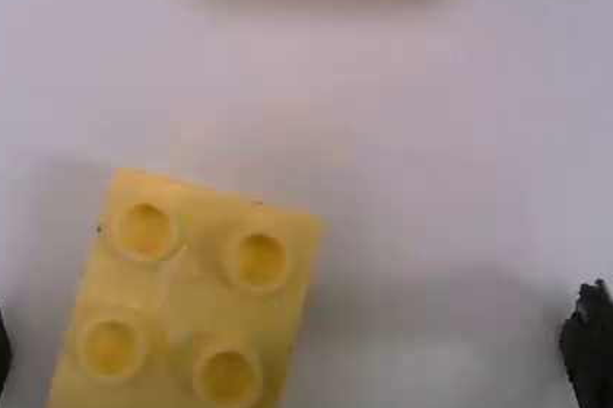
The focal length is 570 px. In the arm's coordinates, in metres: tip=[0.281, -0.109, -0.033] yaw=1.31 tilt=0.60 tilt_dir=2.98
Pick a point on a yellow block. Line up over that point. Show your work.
Yellow block: pixel (191, 327)
Spot straight below the gripper: (278, 332)
Offset right in the image ≈ -0.011 m
Offset up in the image ≈ 0.004 m
Image right, in the arm's axes = (cos(yaw), sin(yaw)) = (cos(1.31), sin(1.31)) = (0.258, 0.966)
Image up, in the arm's axes = (-sin(yaw), cos(yaw)) = (-0.966, 0.258)
Move = offset right · image right + offset up · image up = -0.011 · (0.258, 0.966) + 0.004 · (-0.966, 0.258) = (-0.007, -0.010) m
Goal = tip + move = (0.281, -0.109) + (-0.007, -0.010) = (0.274, -0.119) m
Distance to move = √((-0.007)² + (-0.010)²) = 0.012 m
Already lined up (within 0.02 m)? 0.012 < 0.02, so yes
